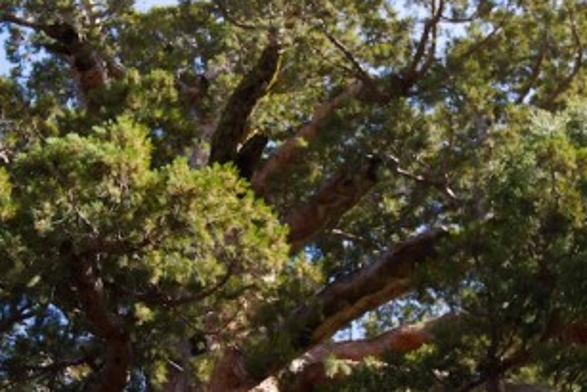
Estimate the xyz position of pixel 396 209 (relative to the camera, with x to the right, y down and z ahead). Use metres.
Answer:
(0.89, 0.12, 10.65)

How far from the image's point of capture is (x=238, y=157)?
35.7 ft

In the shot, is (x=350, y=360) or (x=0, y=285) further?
(x=350, y=360)

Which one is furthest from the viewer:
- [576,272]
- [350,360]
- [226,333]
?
[350,360]

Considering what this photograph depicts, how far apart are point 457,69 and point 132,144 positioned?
3857 millimetres

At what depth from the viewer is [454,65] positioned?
10.0 m

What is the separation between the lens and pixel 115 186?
6769mm

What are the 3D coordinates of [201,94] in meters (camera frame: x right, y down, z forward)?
(-0.83, -0.92, 11.05)

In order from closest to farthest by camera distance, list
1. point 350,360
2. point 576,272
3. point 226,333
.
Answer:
point 576,272 < point 226,333 < point 350,360

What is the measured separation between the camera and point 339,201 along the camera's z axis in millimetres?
10048

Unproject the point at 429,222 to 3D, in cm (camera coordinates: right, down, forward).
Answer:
(113, 23, 1030)

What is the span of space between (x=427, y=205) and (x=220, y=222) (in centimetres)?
352

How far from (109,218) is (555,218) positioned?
2.45 meters

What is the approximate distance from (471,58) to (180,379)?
357 centimetres

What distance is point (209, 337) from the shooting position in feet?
26.9

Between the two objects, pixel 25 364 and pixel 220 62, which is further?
pixel 220 62

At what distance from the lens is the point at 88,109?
956cm

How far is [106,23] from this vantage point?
11.3 meters

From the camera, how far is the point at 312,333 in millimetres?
8824

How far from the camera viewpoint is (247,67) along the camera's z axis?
422 inches

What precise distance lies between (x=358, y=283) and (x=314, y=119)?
2.33m

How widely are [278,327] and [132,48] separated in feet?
14.0

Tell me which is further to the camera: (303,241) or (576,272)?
(303,241)
